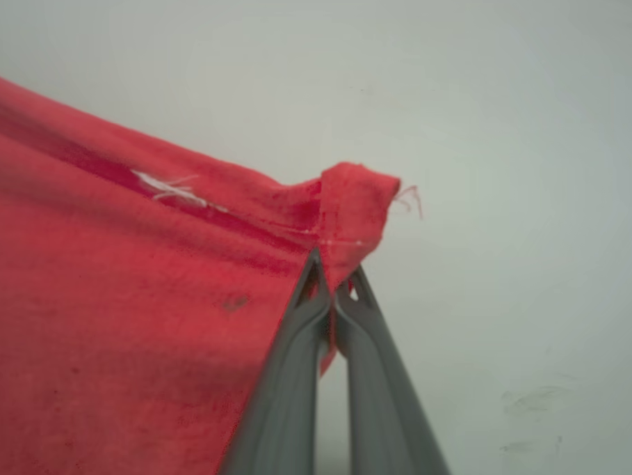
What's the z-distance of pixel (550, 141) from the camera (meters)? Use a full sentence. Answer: In camera coordinates, pixel (550, 141) has a depth of 0.290 m.
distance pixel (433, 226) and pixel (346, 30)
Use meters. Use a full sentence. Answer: A string stretched from pixel (433, 226) to pixel (346, 30) would measure 0.202 m.
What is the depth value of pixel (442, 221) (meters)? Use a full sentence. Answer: The distance between the lens and pixel (442, 221) is 0.347 m.
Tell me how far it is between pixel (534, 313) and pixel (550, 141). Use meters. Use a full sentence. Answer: distance from pixel (534, 313) to pixel (550, 141) is roughly 0.196 m
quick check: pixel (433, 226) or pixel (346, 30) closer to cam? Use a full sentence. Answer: Between pixel (433, 226) and pixel (346, 30), the one that comes first in depth is pixel (346, 30).
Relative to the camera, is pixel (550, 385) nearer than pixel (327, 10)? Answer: No
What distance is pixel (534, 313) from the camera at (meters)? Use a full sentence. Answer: Seen from the camera, pixel (534, 313) lies at a depth of 0.372 m.
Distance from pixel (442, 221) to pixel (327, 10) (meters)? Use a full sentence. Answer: The distance of pixel (327, 10) from pixel (442, 221) is about 0.223 m.
